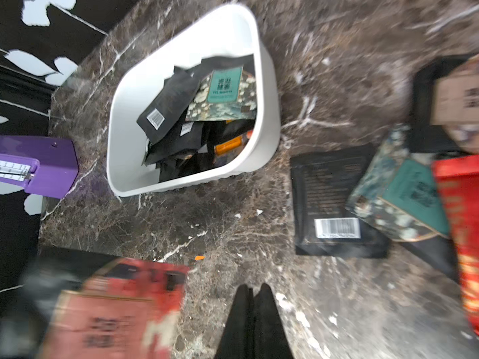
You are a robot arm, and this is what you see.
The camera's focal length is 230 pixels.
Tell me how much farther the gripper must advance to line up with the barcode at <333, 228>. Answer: approximately 3.7 in
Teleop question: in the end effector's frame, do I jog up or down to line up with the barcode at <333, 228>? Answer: down
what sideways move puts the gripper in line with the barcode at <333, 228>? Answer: right by 2.9 in
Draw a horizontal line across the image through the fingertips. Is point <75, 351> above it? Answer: no
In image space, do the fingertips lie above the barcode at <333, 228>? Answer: no
